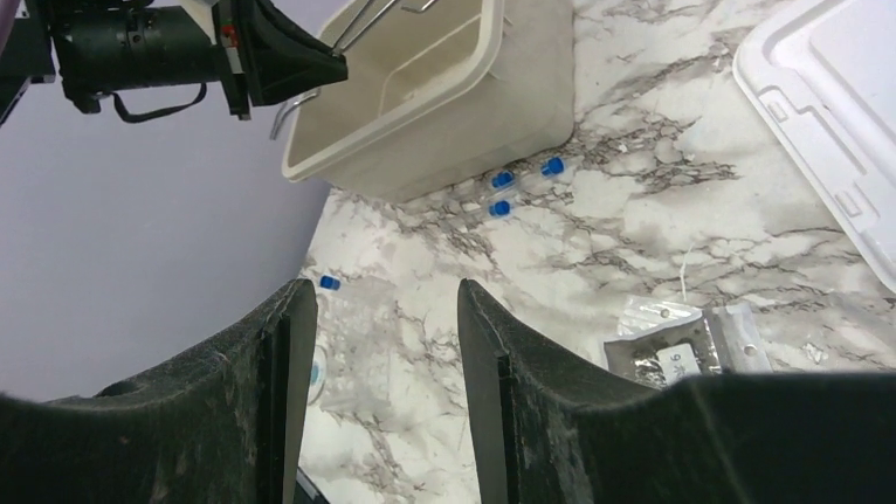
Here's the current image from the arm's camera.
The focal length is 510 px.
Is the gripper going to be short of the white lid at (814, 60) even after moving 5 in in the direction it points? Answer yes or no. Yes
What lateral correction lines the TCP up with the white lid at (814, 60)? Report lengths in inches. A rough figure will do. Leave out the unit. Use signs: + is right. 10
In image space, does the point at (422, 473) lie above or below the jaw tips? Below
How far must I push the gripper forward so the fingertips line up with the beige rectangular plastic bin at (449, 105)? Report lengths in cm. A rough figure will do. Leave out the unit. 24
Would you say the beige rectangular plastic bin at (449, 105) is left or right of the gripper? right
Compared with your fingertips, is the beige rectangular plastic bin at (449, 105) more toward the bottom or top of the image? Top
